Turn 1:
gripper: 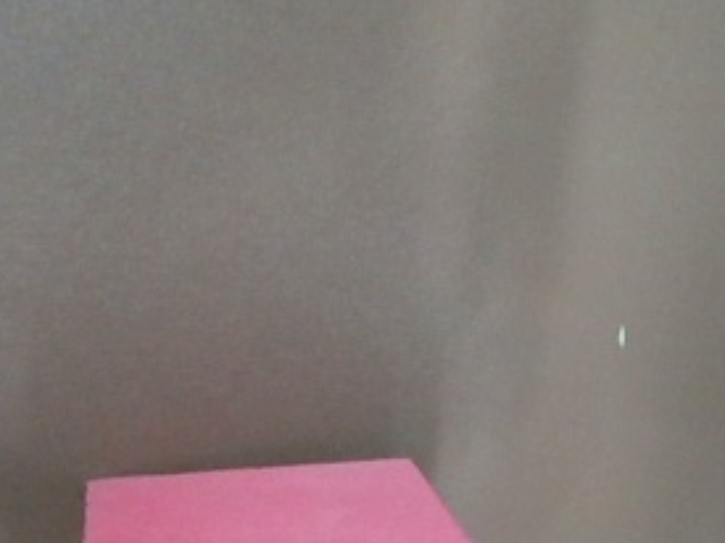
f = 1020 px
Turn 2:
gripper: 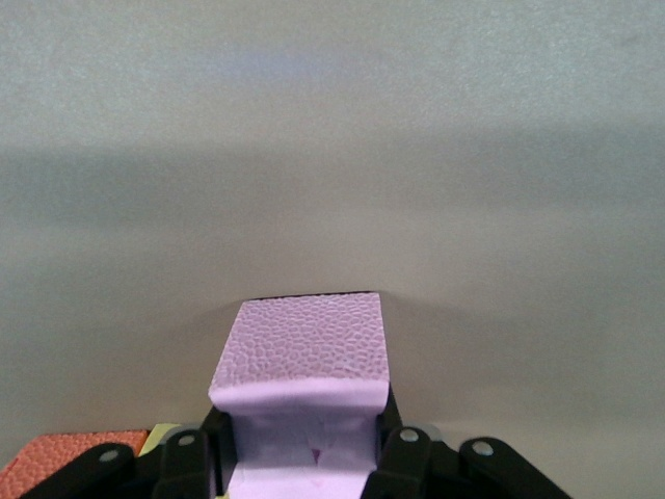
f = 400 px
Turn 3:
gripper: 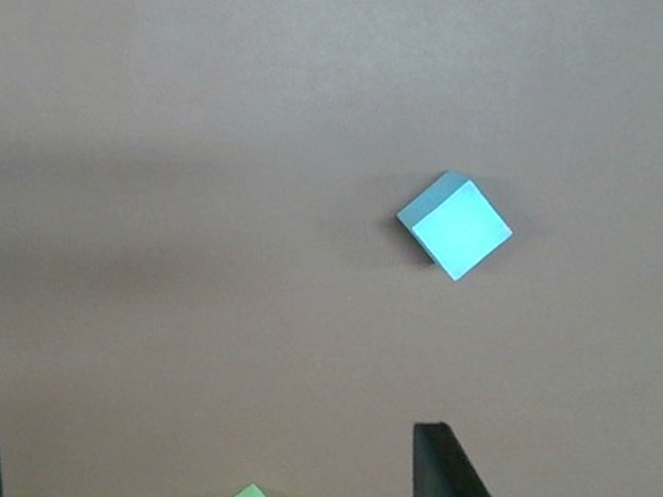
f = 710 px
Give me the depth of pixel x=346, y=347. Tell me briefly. Pixel x=346, y=347 appears at a camera distance of 65.2 cm.
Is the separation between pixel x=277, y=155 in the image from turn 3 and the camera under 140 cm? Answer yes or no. Yes.
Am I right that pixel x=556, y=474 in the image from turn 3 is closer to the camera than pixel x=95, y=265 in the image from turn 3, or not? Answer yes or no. No.
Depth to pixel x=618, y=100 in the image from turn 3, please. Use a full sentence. From the lens, pixel x=618, y=100 in the image from turn 3 is about 62.8 cm away.
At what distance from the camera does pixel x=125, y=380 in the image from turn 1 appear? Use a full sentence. The estimated depth of pixel x=125, y=380 in the image from turn 1 from the camera is 17.6 cm.
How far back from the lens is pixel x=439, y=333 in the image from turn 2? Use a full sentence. The distance between the lens and pixel x=439, y=333 in the image from turn 2 is 18.8 cm.
